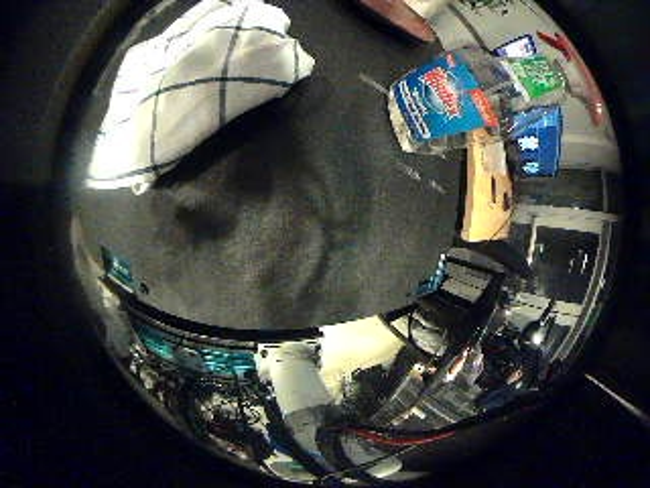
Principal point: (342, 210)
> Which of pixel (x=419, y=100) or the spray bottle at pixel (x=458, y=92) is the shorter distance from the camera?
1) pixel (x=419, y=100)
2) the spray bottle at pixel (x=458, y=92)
2
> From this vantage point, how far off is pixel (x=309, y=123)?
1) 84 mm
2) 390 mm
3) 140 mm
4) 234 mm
3
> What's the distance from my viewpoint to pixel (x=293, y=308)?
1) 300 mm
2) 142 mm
2
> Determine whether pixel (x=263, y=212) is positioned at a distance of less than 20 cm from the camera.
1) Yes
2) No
1
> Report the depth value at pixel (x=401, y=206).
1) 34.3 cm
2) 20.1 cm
2
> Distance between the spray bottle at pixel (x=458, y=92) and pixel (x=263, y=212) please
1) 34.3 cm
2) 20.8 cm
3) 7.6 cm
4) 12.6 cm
2
